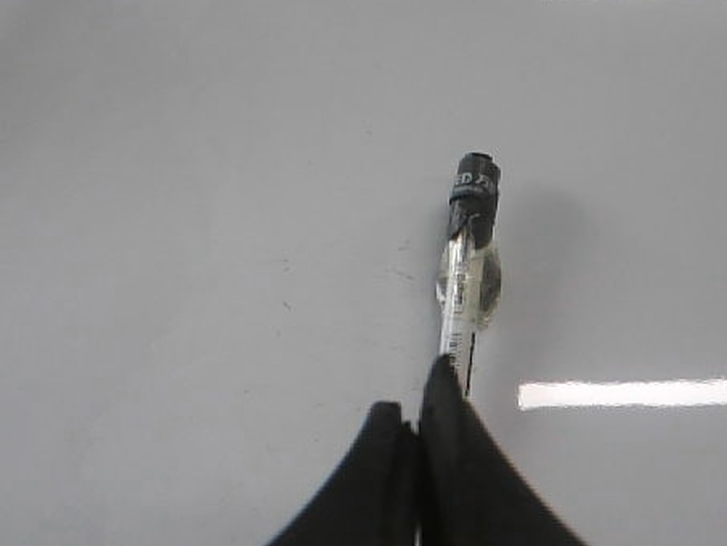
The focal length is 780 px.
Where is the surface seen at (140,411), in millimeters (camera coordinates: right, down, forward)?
(-101, 63, 370)

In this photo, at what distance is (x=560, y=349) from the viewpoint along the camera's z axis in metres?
0.352

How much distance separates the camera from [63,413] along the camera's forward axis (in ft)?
1.225

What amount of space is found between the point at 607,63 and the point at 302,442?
0.233 m

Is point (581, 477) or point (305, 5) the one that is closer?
point (581, 477)

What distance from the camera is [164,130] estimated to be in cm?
39.7

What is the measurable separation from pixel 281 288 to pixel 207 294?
1.37 inches

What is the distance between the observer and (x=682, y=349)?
0.345 metres

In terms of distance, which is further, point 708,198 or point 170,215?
point 170,215

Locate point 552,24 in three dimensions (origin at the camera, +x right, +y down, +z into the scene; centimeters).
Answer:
(9.4, -12.3, 38.7)

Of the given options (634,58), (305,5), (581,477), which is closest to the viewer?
(581,477)

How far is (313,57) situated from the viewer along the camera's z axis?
0.397 meters

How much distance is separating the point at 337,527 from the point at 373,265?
0.954 feet

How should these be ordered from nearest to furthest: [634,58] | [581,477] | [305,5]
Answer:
[581,477] < [634,58] < [305,5]

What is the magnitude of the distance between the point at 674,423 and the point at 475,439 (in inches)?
10.56

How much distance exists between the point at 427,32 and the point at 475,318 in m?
0.151

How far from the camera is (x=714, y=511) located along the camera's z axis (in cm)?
32.9

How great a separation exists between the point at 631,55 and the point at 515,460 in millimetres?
203

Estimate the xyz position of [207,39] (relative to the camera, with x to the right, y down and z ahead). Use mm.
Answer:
(-77, -117, 405)

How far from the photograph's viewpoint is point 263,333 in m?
0.371

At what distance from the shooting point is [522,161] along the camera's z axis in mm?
374

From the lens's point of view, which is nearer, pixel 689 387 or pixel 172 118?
pixel 689 387

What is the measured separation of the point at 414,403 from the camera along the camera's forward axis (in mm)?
356
